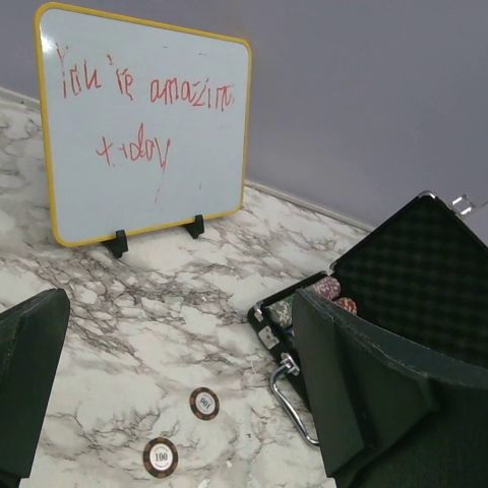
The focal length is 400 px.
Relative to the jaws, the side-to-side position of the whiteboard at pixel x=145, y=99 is 6 centimeters to the left.
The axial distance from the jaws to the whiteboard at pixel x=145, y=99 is 42 centimeters.
